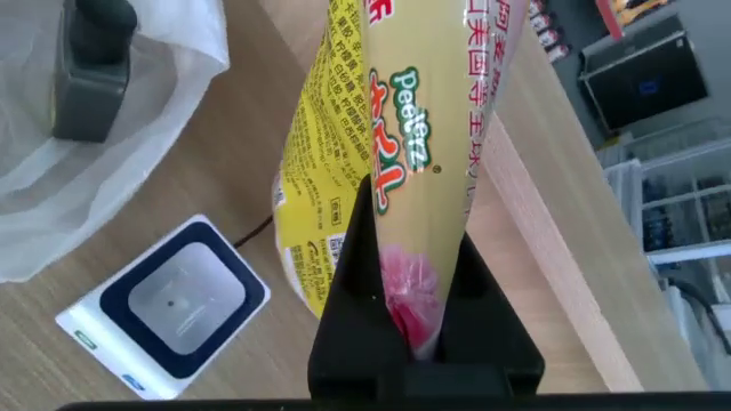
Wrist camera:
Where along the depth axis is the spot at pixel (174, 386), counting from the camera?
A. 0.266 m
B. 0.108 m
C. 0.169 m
A. 0.266 m
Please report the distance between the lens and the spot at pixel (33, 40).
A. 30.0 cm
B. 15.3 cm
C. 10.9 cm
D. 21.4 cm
A. 30.0 cm
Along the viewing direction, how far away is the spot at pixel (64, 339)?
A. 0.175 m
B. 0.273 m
B. 0.273 m
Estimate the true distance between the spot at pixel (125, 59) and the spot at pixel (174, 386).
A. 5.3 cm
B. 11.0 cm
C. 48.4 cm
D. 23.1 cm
D. 23.1 cm
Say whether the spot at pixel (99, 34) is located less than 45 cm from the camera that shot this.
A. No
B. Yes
B. Yes
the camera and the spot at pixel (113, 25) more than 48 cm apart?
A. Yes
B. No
B. No
